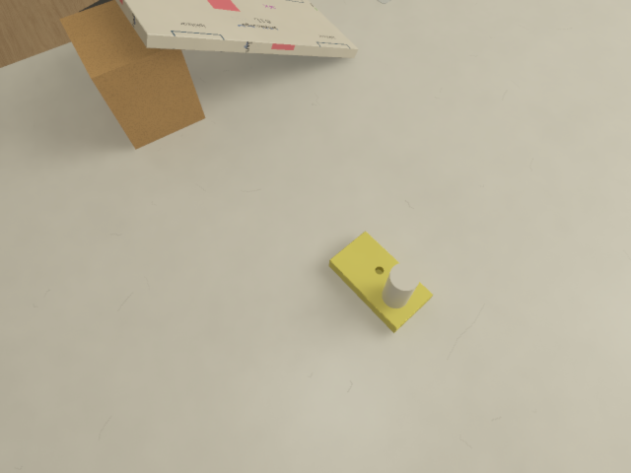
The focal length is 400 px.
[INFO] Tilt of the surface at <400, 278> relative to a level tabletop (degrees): 0
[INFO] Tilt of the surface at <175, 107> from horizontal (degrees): 90
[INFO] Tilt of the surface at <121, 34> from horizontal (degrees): 0
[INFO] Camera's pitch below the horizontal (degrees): 62
